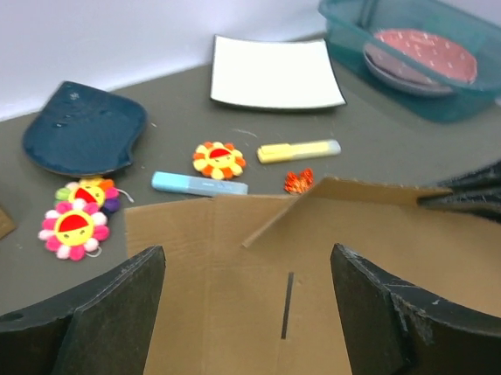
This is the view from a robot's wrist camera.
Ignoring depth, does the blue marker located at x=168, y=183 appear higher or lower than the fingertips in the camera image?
higher
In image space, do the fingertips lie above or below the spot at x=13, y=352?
above
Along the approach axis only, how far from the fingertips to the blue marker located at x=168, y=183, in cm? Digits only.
21
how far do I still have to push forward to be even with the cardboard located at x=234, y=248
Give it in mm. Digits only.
48
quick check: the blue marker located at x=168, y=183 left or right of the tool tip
left
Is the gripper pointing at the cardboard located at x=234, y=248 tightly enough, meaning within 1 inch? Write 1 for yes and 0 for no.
0
